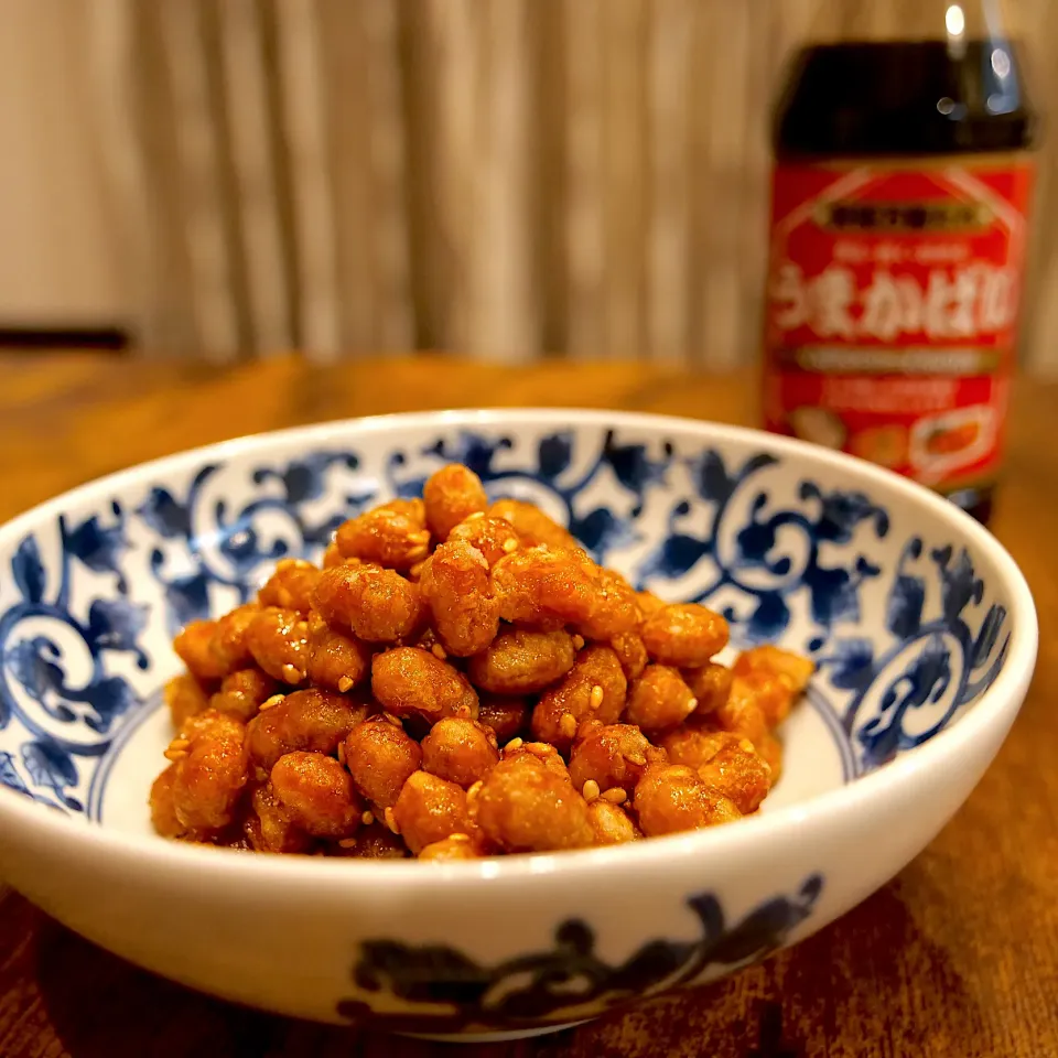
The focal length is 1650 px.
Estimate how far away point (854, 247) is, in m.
0.35
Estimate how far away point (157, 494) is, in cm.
32.4
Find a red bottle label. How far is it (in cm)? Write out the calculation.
Pixel: (896, 312)
Opposite edges: (896, 467), (899, 163)
Span in the image = sqrt((899 - 896)**2 + (467 - 163)**2) = 304 px
Real span ~ 6.5 cm
Depth = focal length * real span / span in the image = 1650 * 6.5 / 304 = 35.3 cm
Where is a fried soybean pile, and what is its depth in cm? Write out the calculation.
Pixel: (464, 695)
Opposite edges: (172, 701), (800, 690)
Span in the image = sqrt((800 - 172)**2 + (701 - 690)**2) = 628 px
Real span ~ 9.8 cm
Depth = focal length * real span / span in the image = 1650 * 9.8 / 628 = 25.7 cm
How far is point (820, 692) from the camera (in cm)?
29.7
